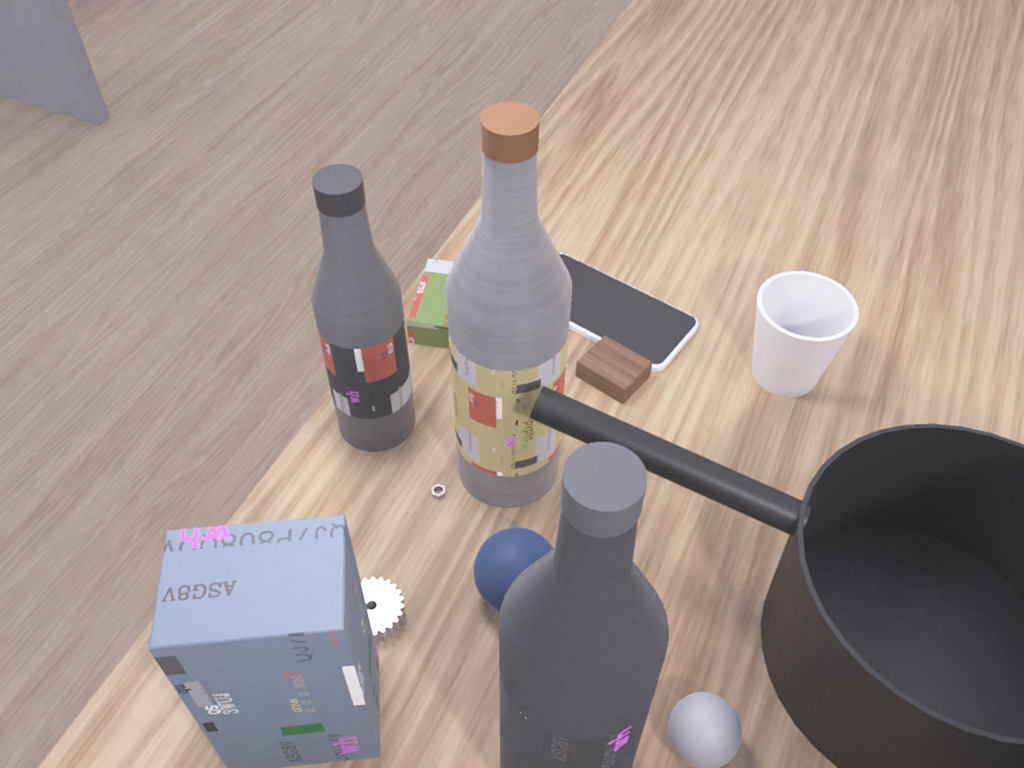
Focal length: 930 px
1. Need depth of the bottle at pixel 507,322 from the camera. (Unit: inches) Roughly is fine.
21 inches
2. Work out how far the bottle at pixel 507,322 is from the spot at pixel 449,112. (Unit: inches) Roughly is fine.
88 inches
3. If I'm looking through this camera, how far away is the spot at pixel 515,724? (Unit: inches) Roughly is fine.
17 inches
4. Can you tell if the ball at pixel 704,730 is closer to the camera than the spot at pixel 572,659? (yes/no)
no
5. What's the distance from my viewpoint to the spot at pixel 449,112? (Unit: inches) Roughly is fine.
104 inches
